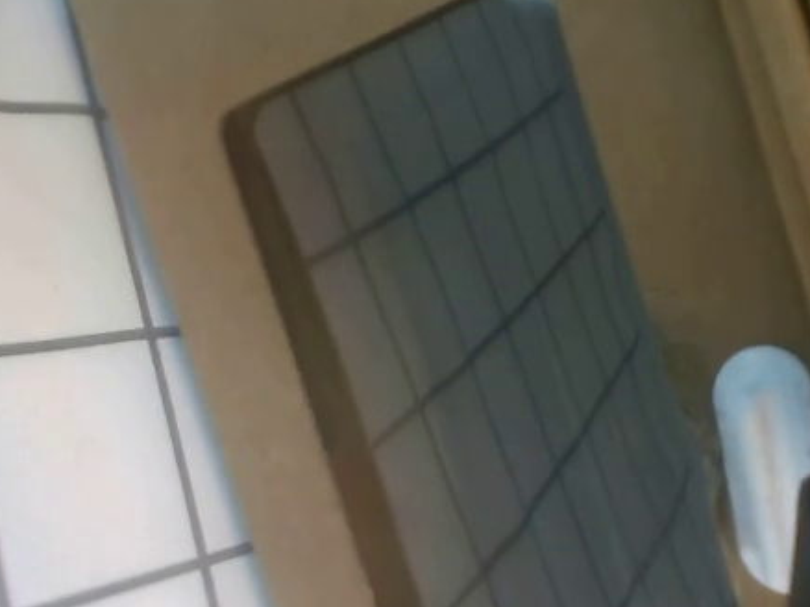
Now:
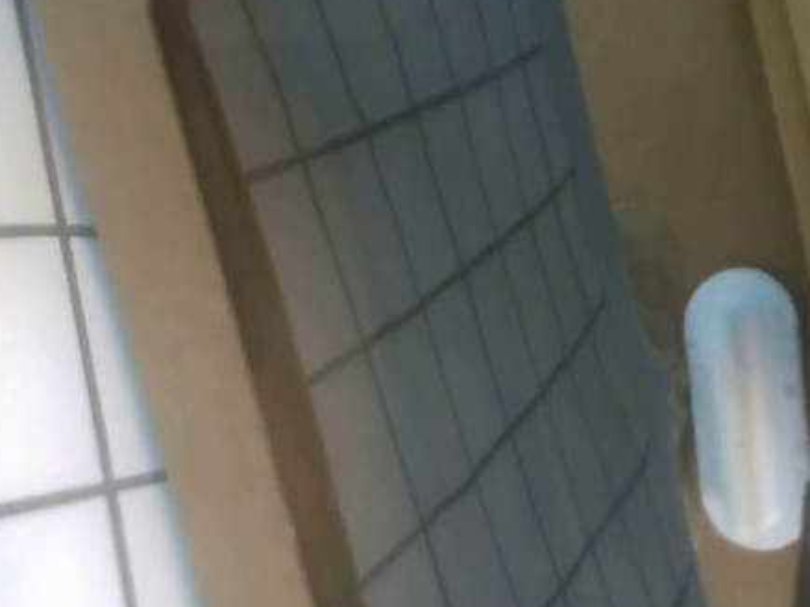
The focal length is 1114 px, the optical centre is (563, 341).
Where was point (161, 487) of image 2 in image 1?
[249, 558]
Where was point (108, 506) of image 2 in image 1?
[202, 579]
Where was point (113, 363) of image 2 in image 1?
[200, 449]
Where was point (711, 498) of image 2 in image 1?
[747, 552]
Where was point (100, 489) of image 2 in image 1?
[195, 564]
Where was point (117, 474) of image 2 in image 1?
[209, 550]
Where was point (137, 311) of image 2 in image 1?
[221, 402]
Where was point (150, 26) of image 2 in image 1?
[222, 151]
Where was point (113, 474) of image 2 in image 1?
[206, 550]
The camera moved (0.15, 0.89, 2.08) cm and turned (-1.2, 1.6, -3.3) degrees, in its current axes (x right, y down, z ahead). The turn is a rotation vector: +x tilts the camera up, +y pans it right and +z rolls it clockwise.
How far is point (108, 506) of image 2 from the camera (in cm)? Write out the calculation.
In image 1: (202, 579)
Lens distortion: small
With the camera's turn undone = (202, 579) rotated by (1.2, -1.6, 3.3) degrees = (156, 535)
Parallax in x = 156 - 108 = 48 px
Pixels from centre = 156 - 563 = -407 px
Depth = (focal length · move right - pixels from centre · move ahead) / parallax = (1114 · 0.15 - (-407) · 2.08) / 48 = (167.1 - (-846.56)) / 48 = 1013.66 / 48 = 21.1 cm
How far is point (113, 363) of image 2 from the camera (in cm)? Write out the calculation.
In image 1: (200, 449)
Lens distortion: small
With the camera's turn undone = (200, 449) rotated by (1.2, -1.6, 3.3) degrees = (161, 404)
Parallax in x = 161 - 113 = 48 px
Pixels from centre = 161 - 563 = -402 px
Depth = (focal length · move right - pixels from centre · move ahead) / parallax = (1114 · 0.15 - (-402) · 2.08) / 48 = (167.1 - (-836.16)) / 48 = 1003.26 / 48 = 20.9 cm
